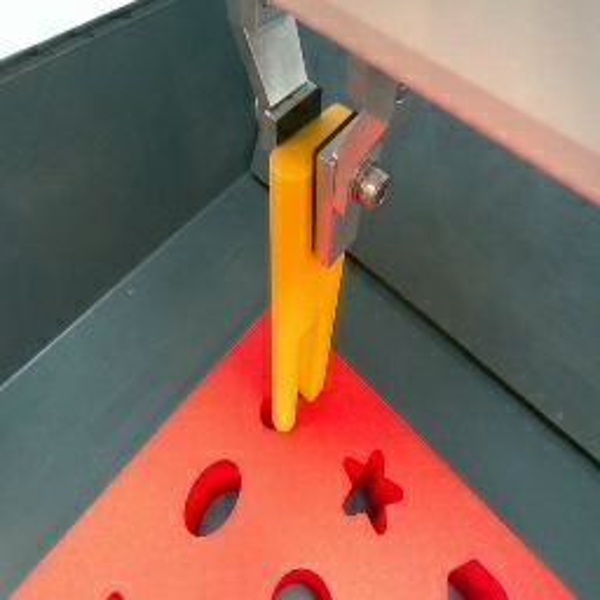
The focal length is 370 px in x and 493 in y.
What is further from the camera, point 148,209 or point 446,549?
point 148,209

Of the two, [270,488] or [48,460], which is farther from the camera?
[48,460]

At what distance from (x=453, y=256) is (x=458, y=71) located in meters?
0.28

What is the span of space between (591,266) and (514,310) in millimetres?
57

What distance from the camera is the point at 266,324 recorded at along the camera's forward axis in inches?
10.59

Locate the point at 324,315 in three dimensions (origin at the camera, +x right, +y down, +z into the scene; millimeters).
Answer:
(16, 6, 187)

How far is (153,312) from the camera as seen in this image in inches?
12.97

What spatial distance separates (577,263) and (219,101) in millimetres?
332

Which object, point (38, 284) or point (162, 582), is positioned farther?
point (38, 284)

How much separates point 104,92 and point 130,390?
178mm

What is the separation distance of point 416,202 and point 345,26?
274 millimetres

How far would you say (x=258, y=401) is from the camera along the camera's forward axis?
0.24 metres

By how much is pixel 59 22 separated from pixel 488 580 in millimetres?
435

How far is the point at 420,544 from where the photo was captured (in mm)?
208

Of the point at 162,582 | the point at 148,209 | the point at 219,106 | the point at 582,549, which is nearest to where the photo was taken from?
the point at 162,582

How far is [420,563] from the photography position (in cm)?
20.3

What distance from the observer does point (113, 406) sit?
287 millimetres

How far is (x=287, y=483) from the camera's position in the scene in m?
0.22

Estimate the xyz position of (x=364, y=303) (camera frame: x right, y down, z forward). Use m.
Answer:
(0.067, 0.003, 0.348)

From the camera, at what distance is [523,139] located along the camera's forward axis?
65 mm

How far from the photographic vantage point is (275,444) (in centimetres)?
23.0

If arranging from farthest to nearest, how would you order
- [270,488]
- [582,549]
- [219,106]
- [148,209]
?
[219,106] → [148,209] → [582,549] → [270,488]

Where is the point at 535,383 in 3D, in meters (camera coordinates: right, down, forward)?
(0.198, 0.051, 0.296)
